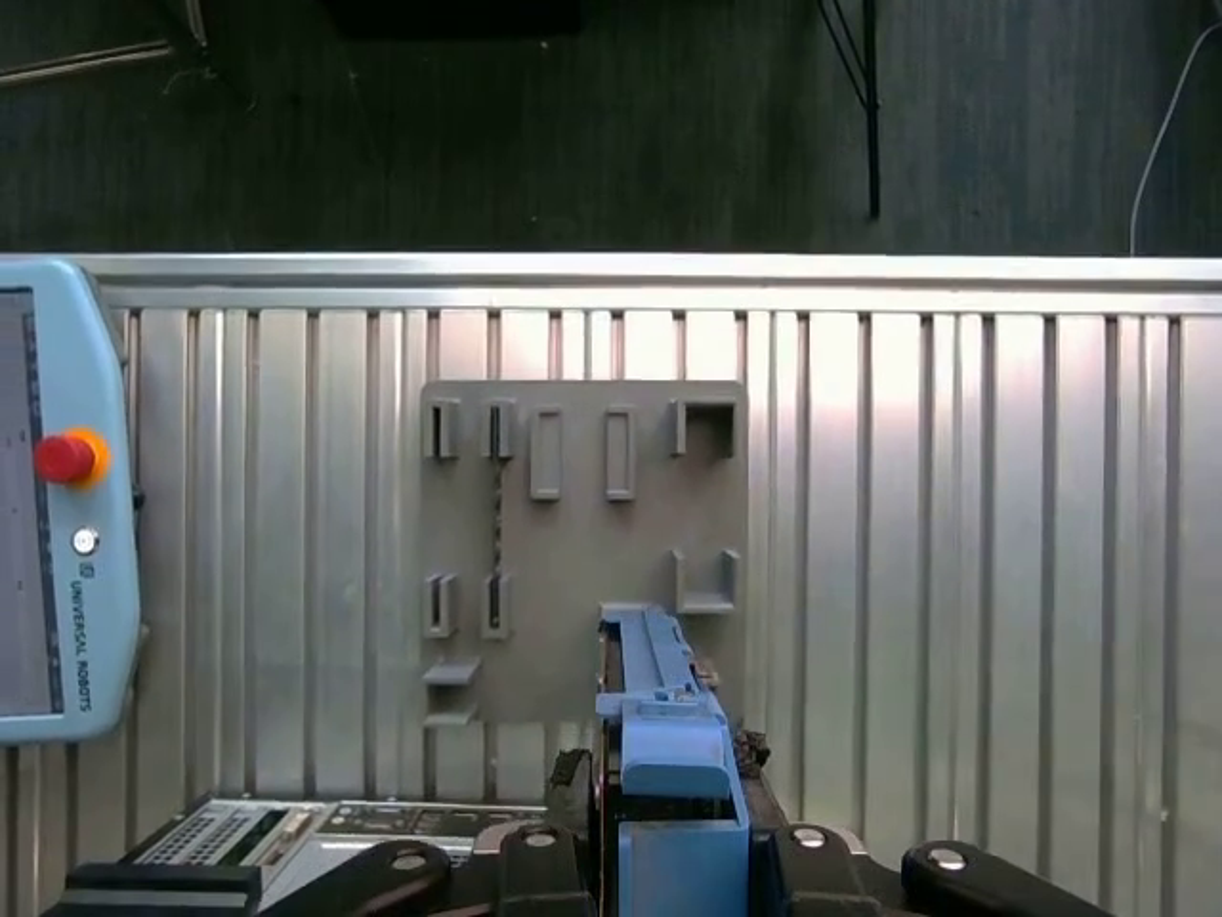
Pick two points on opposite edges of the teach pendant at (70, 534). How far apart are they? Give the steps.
True span ≈ 28.9 cm
Edge pixels: (70, 262), (70, 740)
Apparent span = 740 - 262 = 478 px
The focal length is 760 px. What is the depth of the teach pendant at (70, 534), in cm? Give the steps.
Distance = focal length · true span / apparent span = 760 · 28.9 / 478 = 45.9 cm
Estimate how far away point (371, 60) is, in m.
1.31
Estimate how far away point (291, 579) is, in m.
0.49
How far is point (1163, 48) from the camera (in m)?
1.30
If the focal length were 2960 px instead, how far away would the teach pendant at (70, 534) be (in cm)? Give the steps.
Distance = focal length · true span / apparent span = 2960 · 28.9 / 478 = 179.0 cm
